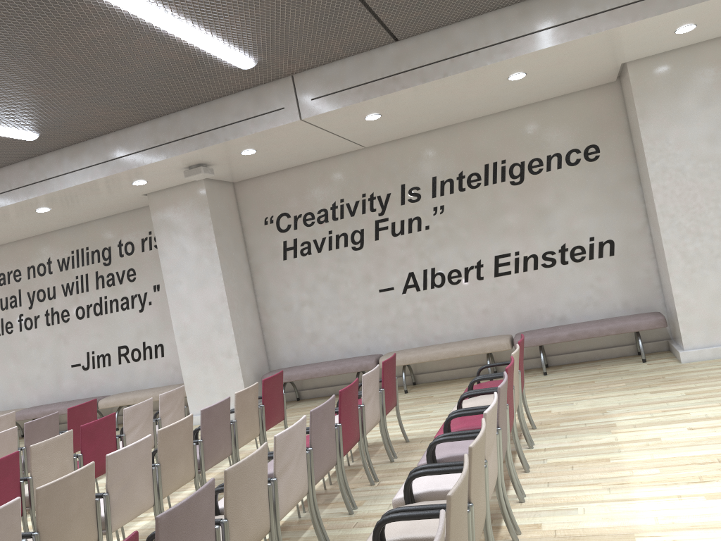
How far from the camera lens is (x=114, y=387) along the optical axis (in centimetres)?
1076

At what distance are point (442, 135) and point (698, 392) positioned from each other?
4.65 meters

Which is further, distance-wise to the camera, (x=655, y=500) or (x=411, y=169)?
(x=411, y=169)

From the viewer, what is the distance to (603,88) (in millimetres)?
8070

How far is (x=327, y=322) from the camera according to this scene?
9455mm

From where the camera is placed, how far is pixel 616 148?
8066 millimetres

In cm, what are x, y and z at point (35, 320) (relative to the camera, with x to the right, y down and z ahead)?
(-584, 89, 1123)

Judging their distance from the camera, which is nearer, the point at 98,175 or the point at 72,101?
the point at 72,101

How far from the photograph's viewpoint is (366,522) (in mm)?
4371

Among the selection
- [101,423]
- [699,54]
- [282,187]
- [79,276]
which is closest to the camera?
[101,423]

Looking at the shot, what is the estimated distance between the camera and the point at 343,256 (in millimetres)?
9314

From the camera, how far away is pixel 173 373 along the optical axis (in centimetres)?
1037

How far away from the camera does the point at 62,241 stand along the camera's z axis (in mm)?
10939

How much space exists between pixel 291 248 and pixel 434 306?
2367 mm

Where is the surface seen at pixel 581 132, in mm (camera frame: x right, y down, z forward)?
(2892, -1821, 8182)

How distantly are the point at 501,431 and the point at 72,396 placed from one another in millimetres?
9510

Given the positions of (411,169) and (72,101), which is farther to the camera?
(411,169)

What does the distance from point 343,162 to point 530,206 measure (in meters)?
2.77

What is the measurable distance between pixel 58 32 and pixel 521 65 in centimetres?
430

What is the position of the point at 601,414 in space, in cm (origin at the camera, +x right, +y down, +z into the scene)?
(224, 133, 580)

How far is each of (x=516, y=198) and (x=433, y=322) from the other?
2082 mm

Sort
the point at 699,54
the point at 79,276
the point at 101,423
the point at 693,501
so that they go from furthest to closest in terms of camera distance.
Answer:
the point at 79,276
the point at 699,54
the point at 101,423
the point at 693,501

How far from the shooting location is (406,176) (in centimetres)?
894
